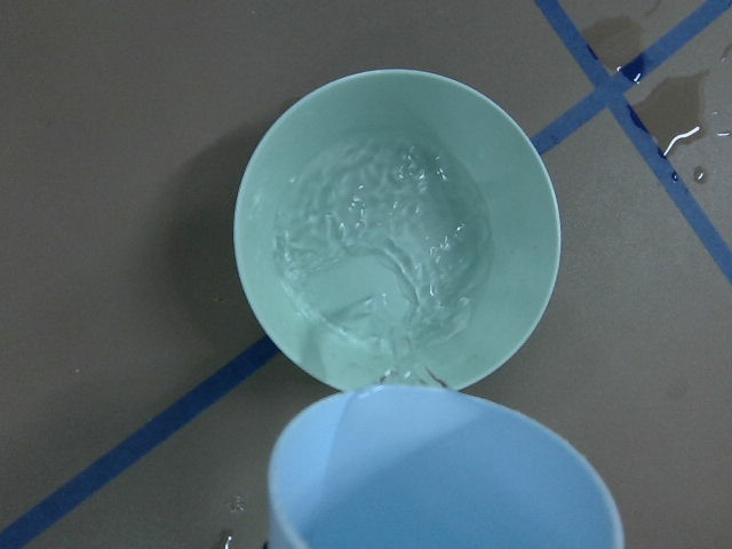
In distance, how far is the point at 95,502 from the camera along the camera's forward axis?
214 millimetres

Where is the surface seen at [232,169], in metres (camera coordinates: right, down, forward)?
(-0.057, -0.044, 0.227)

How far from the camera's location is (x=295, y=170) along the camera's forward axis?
21.4 centimetres

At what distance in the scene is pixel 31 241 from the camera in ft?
0.706

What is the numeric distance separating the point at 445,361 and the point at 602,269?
0.308 ft

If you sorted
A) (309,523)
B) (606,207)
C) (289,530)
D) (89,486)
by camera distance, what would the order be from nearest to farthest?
(289,530) → (309,523) → (89,486) → (606,207)

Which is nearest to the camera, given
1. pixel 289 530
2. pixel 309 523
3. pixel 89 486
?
pixel 289 530

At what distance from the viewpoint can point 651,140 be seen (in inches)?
10.01

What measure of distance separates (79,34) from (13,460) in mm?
177

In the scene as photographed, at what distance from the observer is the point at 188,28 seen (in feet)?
0.744

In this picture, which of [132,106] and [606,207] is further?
[606,207]

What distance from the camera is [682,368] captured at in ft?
0.829

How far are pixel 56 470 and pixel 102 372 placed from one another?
0.043 metres

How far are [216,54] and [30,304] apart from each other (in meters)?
0.130

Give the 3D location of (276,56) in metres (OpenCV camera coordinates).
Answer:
(-0.039, -0.095, 0.231)

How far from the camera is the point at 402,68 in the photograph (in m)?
0.239

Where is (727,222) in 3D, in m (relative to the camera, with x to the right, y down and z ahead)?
(0.178, -0.025, 0.258)

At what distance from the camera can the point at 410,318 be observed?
230 mm

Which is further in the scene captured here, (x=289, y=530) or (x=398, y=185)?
(x=398, y=185)

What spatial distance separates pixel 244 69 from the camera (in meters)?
0.229

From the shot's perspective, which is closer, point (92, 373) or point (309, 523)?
point (309, 523)

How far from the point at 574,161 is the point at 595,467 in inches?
5.64

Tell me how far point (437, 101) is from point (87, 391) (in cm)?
18.2
